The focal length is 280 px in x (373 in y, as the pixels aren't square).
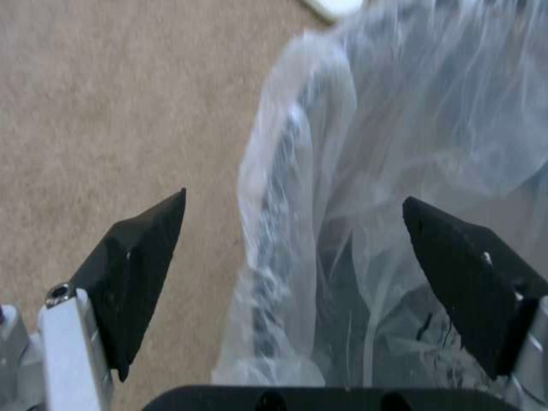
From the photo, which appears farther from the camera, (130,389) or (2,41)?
(2,41)

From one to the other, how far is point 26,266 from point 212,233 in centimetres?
25.4

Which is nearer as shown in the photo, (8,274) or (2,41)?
(8,274)

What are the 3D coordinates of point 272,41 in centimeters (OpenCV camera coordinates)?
(-0.3, -20.7, 46.1)

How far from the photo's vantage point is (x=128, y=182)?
40.3cm

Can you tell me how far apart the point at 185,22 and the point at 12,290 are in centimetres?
39.5

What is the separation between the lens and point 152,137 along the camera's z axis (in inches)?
16.61

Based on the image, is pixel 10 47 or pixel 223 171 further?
pixel 10 47

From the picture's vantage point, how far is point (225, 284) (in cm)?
36.1

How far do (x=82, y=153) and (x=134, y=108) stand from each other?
92 millimetres

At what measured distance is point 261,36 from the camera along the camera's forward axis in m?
0.464

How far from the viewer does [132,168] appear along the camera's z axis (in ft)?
1.341

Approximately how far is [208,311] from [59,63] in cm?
41.6

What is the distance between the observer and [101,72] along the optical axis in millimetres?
456

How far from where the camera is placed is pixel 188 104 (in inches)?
17.17

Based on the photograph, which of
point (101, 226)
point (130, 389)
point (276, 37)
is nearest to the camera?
point (130, 389)

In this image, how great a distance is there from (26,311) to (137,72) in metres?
0.303

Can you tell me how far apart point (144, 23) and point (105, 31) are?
0.070 metres

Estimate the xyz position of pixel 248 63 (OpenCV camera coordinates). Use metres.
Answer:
(-0.042, -0.176, 0.451)

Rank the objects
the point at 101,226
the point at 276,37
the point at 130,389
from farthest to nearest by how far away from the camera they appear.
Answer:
the point at 276,37
the point at 101,226
the point at 130,389

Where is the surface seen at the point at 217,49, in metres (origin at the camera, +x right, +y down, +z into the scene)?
(-0.094, -0.197, 0.460)

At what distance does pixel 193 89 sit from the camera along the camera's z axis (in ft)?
1.454

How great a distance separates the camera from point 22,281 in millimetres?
362
